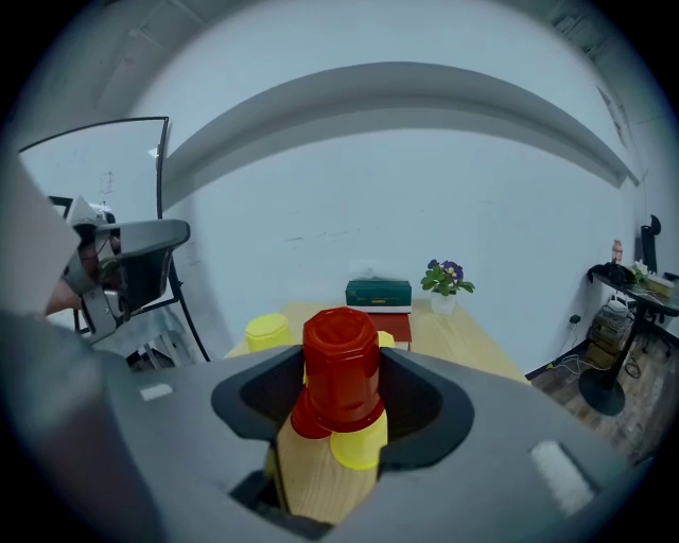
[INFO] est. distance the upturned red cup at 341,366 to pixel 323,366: 0.010 metres.
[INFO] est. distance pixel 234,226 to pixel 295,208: 0.294 metres.
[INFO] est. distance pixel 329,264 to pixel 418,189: 0.398 metres.
